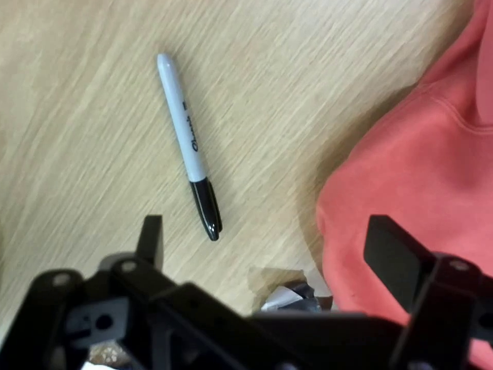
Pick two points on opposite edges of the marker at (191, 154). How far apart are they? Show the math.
True size: about 13.1 cm
Edges: (160, 54), (217, 239)
Size in pixels = sqrt((217 - 160)^2 + (239 - 54)^2) = 194 px
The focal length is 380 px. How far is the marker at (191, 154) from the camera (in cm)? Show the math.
Depth = focal length * true size / size in pixels = 380 * 13.1 / 194 = 25.7 cm
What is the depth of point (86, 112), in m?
0.244
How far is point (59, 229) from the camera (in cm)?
27.3
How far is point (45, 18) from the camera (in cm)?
22.3
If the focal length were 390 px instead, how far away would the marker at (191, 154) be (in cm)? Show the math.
Depth = focal length * true size / size in pixels = 390 * 13.1 / 194 = 26.3 cm
